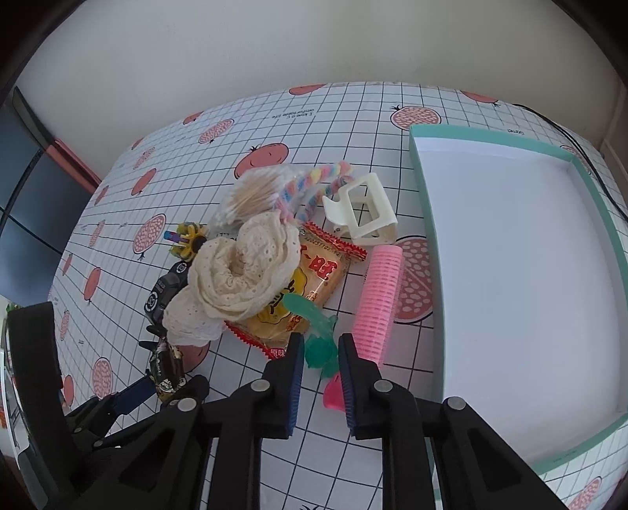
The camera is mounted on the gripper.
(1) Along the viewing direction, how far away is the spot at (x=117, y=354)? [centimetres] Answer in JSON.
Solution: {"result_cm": 20.9}
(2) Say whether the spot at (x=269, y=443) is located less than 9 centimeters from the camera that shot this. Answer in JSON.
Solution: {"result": false}
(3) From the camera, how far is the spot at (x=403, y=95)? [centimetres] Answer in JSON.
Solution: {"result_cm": 26.4}
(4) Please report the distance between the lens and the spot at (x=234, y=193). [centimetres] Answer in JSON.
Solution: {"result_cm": 21.5}
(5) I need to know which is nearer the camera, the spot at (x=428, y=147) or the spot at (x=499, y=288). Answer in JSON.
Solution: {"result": "spot at (x=499, y=288)"}
